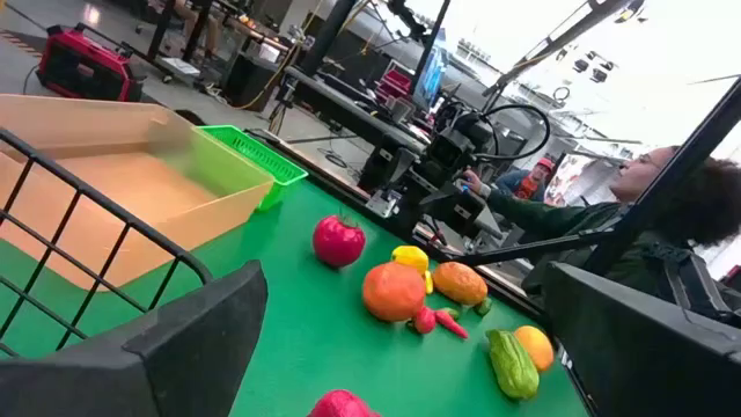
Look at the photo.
1. How far does the camera sit from the fruit seen at <391, 284>?
Looks like 17.3 in.
2. Determine the vertical component, in the gripper camera image, of the fruit seen at <391, 284>'s offset from the gripper's pointing line.
Approximately 6.8 in down.
